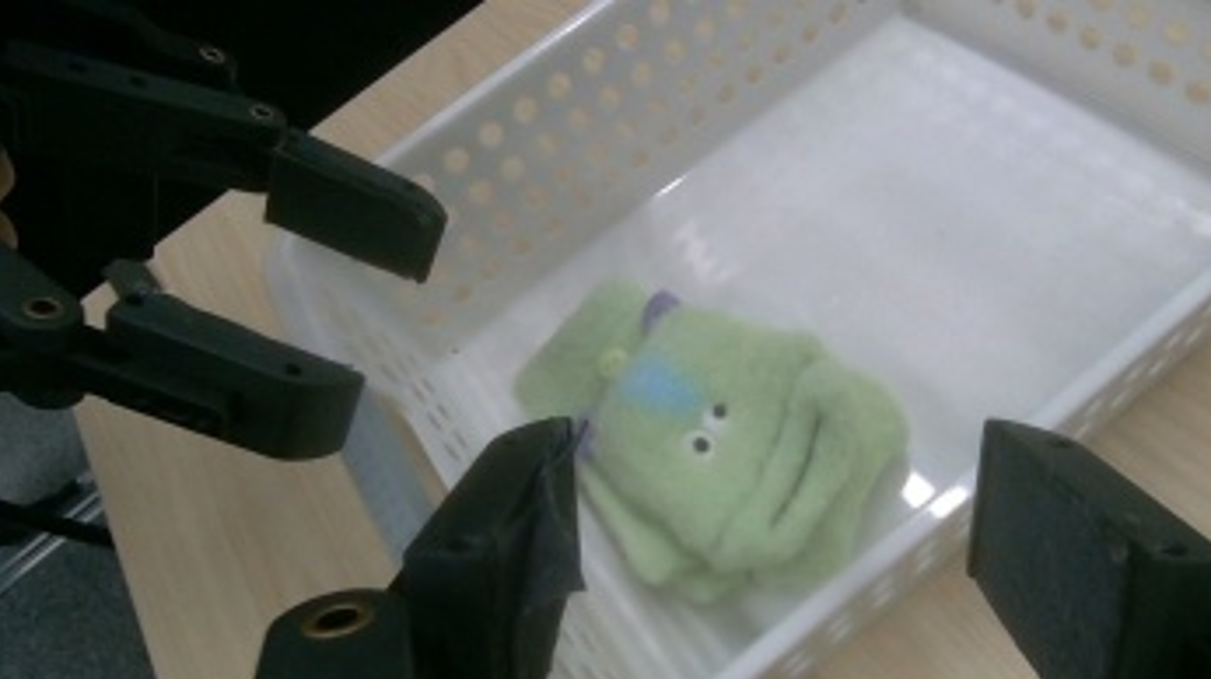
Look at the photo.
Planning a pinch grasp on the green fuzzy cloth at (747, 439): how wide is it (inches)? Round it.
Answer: 3
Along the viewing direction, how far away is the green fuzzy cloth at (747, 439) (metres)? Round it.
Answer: 0.21
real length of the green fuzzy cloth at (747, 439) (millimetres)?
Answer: 119
